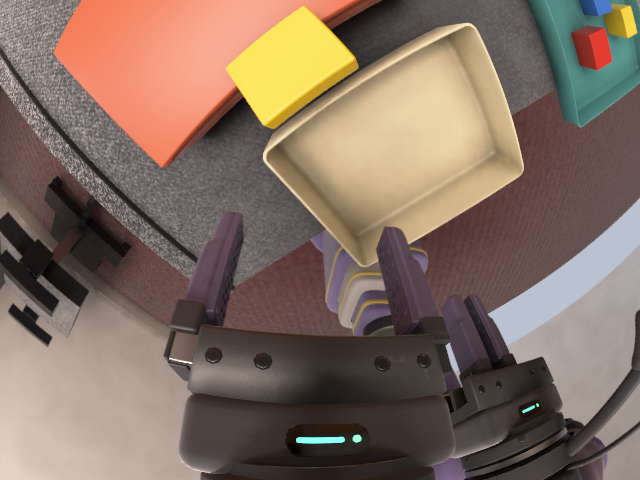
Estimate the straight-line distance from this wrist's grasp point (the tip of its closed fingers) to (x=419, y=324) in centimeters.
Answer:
6.8

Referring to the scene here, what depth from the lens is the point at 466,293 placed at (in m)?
1.587

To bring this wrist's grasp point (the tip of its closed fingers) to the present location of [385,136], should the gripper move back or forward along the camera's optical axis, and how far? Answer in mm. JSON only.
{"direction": "forward", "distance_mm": 128}

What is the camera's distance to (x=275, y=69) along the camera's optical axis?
0.388ft

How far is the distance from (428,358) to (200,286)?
0.078 meters

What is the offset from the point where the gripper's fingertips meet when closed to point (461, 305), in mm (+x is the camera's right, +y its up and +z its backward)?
(99, -48, -27)

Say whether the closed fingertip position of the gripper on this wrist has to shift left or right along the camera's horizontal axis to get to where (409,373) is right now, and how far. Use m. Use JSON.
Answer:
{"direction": "right", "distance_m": 0.028}

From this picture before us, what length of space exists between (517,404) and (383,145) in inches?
10.13

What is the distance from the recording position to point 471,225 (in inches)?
48.56

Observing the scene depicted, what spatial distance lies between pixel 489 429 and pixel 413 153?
0.265m

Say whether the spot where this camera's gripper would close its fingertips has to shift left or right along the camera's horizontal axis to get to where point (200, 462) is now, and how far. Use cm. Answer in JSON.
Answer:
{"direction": "left", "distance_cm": 2.3}

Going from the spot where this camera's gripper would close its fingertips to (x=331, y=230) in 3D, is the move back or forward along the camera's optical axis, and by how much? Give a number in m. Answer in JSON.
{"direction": "forward", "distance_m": 0.132}

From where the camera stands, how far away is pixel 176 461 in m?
1.132

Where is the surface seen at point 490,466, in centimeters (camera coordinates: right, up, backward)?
(8.0, -10.6, -7.2)

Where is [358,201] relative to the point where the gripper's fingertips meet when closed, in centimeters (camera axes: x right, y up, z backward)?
(4.9, 4.1, -17.7)

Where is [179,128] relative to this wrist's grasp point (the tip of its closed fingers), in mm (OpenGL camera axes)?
(-100, 78, -33)

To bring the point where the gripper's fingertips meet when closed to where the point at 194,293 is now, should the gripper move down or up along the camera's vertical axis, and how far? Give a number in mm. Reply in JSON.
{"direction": "down", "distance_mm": 23}

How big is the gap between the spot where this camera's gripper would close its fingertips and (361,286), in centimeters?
49.5

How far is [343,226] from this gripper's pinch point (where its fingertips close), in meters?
0.182

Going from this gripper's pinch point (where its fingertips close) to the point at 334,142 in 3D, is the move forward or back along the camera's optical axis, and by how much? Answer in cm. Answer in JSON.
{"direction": "forward", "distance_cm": 13.1}
